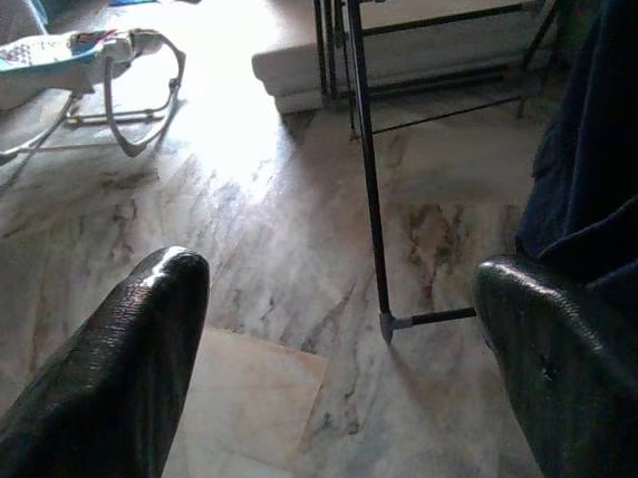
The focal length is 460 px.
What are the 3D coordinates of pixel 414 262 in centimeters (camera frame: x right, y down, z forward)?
(19.0, 4.7, 90.1)

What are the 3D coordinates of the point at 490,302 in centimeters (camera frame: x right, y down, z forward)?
(3.6, 1.4, 9.5)

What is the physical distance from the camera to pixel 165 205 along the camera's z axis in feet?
3.644

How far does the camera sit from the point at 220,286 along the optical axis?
922mm

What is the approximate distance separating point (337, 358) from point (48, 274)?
27.16 inches

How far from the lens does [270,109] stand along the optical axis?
1329 millimetres

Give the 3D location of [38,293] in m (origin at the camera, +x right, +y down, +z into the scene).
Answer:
(-0.613, 0.120, 0.973)

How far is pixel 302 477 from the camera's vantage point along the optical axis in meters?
0.671

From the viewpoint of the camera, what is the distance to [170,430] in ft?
0.252

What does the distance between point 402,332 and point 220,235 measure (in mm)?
463

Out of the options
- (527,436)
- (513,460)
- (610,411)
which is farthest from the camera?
(513,460)

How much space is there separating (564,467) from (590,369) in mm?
18

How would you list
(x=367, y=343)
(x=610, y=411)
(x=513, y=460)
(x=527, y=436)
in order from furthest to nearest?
(x=367, y=343) → (x=513, y=460) → (x=527, y=436) → (x=610, y=411)

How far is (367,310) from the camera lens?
2.771 ft

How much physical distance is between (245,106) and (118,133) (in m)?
0.377

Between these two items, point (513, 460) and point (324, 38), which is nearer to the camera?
point (513, 460)

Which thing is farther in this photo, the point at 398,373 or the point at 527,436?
the point at 398,373

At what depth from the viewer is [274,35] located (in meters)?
1.221

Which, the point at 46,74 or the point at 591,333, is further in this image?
the point at 46,74

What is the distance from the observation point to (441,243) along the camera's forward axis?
922 mm

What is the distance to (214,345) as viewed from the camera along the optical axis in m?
0.835

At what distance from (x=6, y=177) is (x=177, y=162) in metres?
0.526

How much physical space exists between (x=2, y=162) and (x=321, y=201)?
3.057 ft
